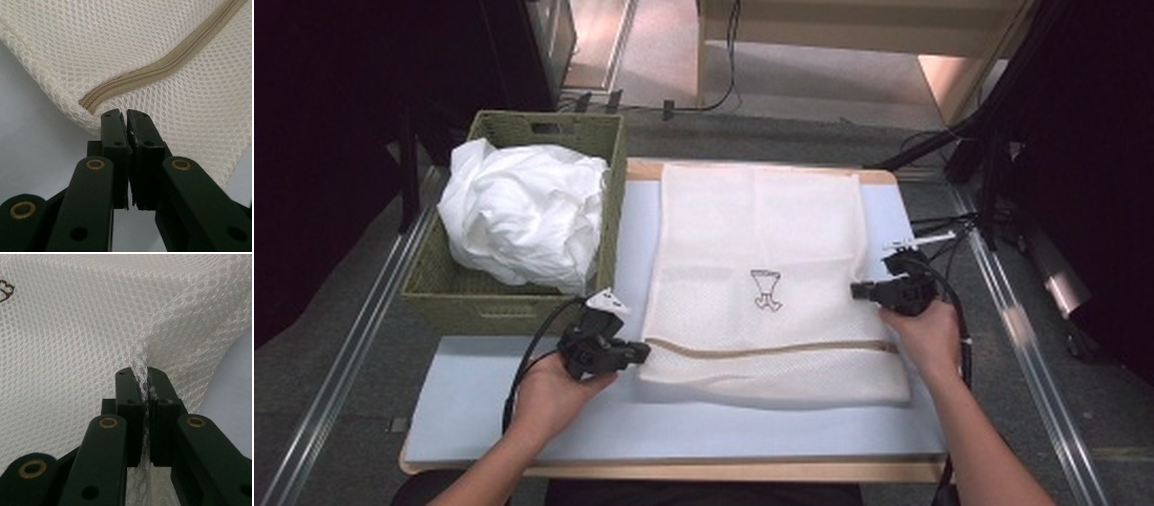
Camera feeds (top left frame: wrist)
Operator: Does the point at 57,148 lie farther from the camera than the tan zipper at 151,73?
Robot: no
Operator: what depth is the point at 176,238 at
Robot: approximately 6.8 centimetres
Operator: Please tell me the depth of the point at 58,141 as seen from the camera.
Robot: approximately 13.3 centimetres
